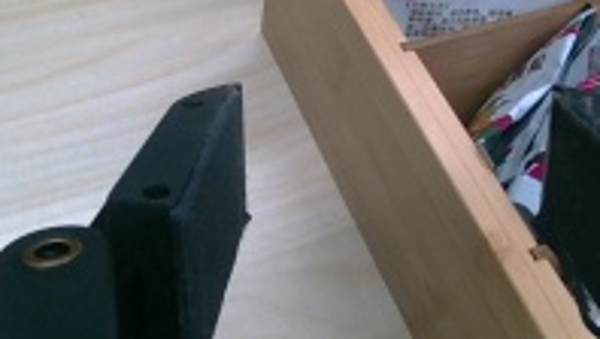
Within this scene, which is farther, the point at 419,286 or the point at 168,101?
the point at 168,101

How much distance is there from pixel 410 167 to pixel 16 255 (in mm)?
134

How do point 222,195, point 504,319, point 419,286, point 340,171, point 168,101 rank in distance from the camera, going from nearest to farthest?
point 222,195, point 504,319, point 419,286, point 340,171, point 168,101

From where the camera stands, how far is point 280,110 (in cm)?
26.7

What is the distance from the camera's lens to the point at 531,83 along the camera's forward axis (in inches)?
7.76

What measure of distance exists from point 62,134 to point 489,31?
15.8 cm

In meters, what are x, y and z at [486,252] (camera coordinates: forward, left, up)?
(0.164, -0.047, -0.021)

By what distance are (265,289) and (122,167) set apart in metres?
0.069

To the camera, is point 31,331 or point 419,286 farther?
point 419,286

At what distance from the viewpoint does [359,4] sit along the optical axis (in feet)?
0.652

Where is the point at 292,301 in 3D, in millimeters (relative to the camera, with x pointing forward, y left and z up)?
(227, 2, -44)

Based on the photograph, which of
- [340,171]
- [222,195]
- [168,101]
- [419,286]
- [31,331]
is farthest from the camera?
[168,101]

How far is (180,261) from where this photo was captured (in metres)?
0.075

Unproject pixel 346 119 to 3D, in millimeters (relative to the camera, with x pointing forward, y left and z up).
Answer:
(225, -16, 17)

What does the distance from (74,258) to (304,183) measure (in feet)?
0.597

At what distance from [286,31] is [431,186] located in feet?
0.342

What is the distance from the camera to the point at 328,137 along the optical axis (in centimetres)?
24.4

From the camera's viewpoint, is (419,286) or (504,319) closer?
(504,319)

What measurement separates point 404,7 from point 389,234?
0.074m

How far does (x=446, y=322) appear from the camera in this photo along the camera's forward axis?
0.645 ft

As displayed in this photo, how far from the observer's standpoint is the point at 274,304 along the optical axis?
0.226m

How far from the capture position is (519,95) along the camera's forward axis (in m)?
0.192

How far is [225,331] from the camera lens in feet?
0.722
